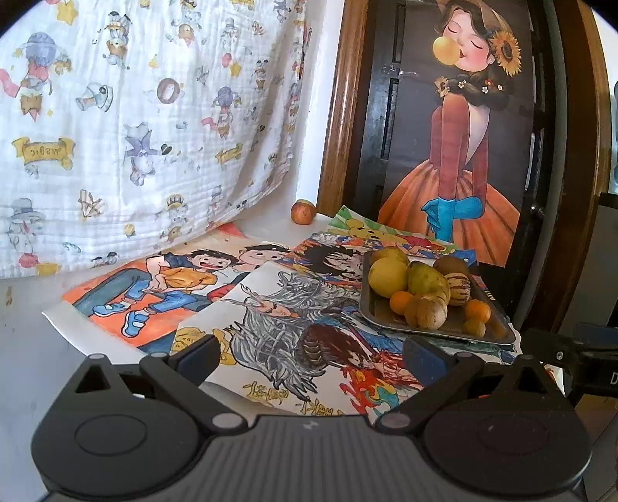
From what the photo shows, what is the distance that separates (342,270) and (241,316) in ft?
0.762

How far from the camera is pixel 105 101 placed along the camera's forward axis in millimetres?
201

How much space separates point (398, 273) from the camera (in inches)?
14.22

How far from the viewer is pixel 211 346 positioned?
120 mm

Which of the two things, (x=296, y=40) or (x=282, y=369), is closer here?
(x=282, y=369)

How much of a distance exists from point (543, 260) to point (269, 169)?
43.26 inches

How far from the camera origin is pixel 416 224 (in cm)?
103.3

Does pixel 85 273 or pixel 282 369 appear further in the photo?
pixel 85 273

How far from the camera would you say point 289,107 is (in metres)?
0.605

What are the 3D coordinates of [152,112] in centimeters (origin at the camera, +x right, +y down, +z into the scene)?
(-18.7, -18.3, 26.4)

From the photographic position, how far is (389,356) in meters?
0.258

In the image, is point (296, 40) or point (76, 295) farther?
point (296, 40)

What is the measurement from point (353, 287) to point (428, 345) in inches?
11.73

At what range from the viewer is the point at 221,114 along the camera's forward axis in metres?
0.383

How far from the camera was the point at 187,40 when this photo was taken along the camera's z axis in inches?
10.15

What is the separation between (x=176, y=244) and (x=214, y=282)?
101mm

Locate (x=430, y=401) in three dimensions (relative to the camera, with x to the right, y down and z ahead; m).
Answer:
(0.032, 0.035, 0.065)

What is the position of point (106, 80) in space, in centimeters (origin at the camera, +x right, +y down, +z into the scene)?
(-21.1, -19.3, 18.9)

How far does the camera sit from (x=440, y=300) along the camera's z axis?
295mm

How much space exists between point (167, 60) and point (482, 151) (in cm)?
107.3

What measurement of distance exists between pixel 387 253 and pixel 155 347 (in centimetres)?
34.8

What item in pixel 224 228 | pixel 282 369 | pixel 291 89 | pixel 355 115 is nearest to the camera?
pixel 282 369

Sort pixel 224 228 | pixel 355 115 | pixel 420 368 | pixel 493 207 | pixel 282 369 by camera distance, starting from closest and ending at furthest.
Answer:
pixel 420 368, pixel 282 369, pixel 224 228, pixel 355 115, pixel 493 207
